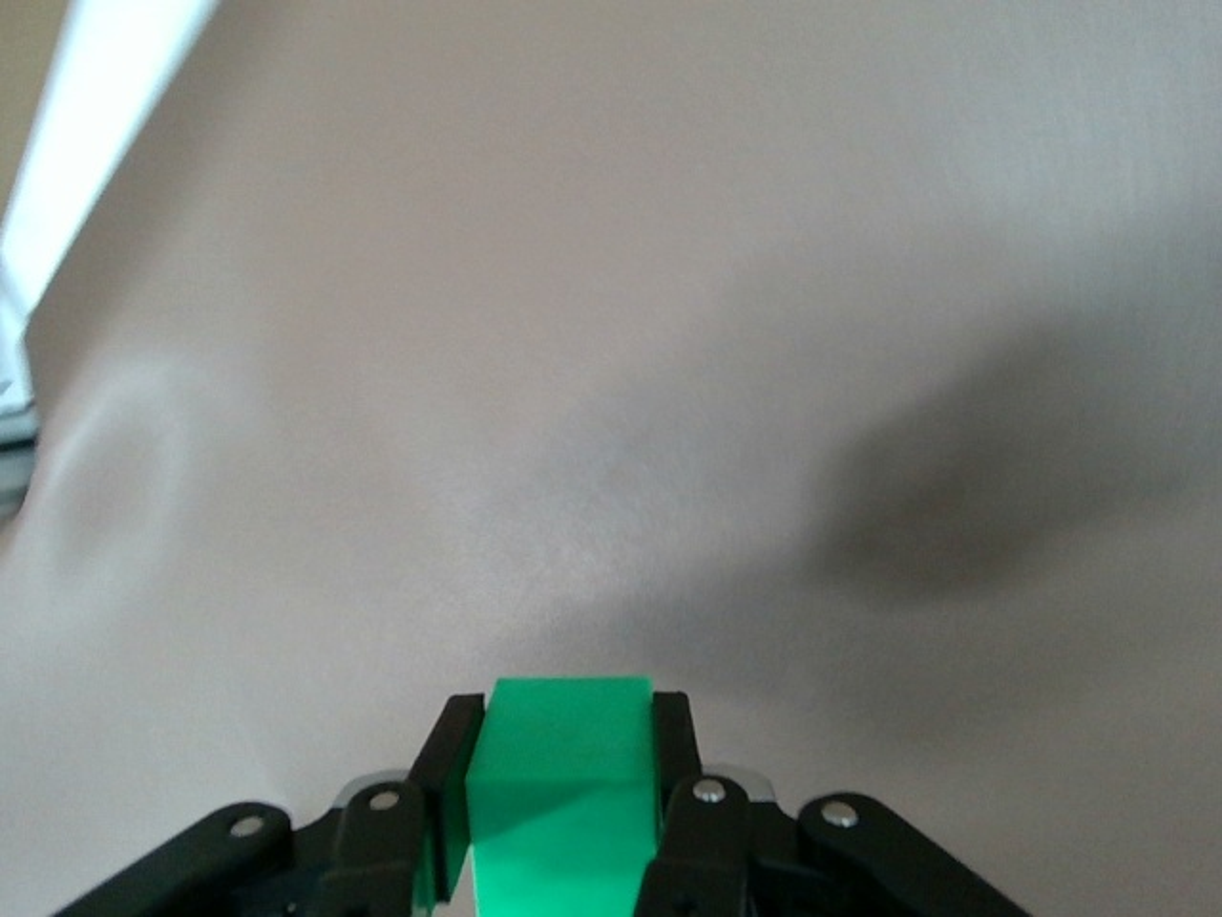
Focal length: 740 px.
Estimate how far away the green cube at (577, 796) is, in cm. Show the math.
Physical size ≈ 3.3 cm
Edge pixels: (466, 796), (657, 796)
Size in pixels = 657 − 466 = 191 px
Depth = focal length × physical size / size in pixels = 740 × 3.3 / 191 = 12.8 cm
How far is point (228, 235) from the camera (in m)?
0.312
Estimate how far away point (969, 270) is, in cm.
18.5
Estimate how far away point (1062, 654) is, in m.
0.197
